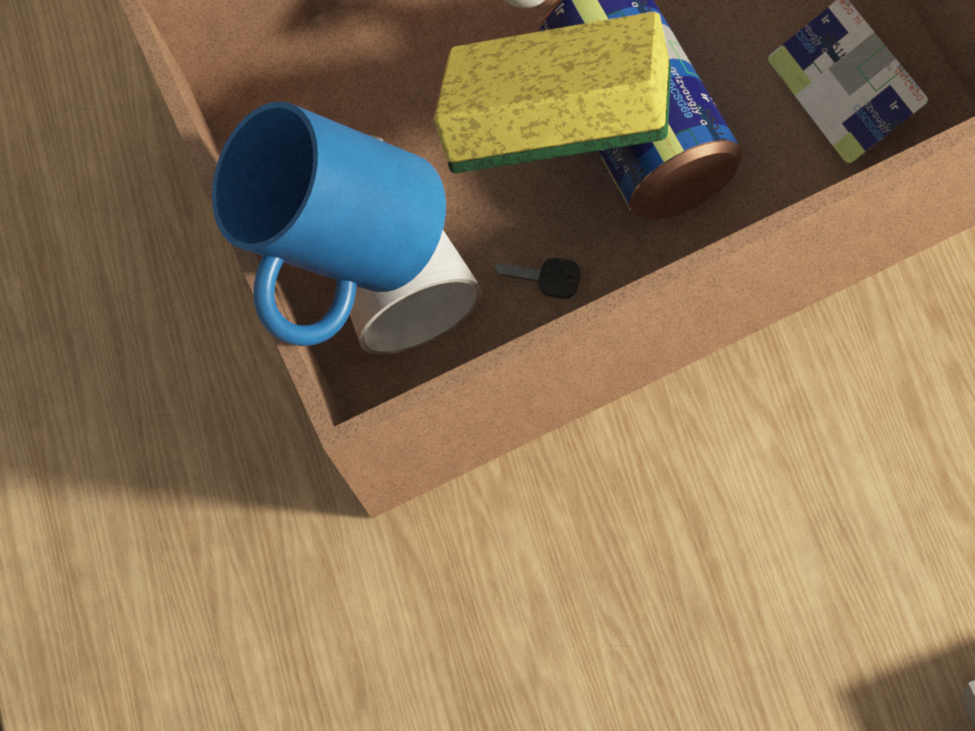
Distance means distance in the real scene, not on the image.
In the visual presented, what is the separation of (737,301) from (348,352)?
216mm

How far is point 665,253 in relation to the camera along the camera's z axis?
1.031 meters

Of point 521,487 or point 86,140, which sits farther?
point 86,140

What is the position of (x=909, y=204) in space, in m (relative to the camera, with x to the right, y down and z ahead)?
(0.209, -0.080, 0.947)

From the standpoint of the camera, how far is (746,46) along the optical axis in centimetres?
106.8

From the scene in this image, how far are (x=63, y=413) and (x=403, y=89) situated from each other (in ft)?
0.863

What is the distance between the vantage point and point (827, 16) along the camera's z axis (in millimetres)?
1051

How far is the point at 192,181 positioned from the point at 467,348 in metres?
0.193

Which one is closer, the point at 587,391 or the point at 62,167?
the point at 587,391

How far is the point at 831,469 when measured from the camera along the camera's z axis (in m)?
0.982

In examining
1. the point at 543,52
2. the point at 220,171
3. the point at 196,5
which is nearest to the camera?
the point at 220,171

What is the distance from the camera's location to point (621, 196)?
1.046 metres

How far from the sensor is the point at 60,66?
112.5 centimetres

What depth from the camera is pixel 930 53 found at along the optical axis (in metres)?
1.052

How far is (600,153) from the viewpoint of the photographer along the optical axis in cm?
101.7

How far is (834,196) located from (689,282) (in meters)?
0.080

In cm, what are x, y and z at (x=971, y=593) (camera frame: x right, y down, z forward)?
(24.1, 11.4, 95.1)
